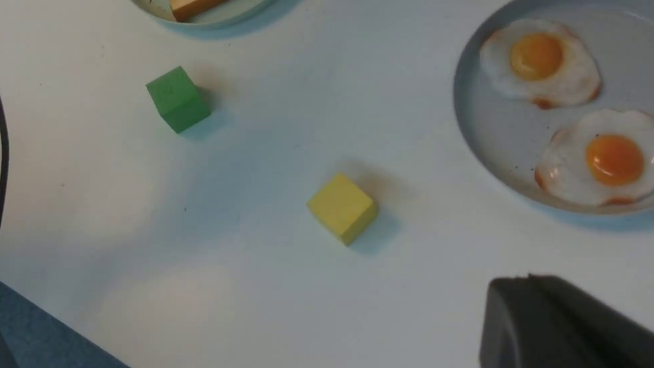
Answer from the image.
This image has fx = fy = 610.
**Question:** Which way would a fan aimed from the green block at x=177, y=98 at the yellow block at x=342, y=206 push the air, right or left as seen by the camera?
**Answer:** right

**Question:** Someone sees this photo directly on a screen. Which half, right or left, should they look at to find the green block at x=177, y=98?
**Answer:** left

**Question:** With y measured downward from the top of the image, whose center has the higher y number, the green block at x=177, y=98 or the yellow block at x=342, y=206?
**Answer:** the yellow block

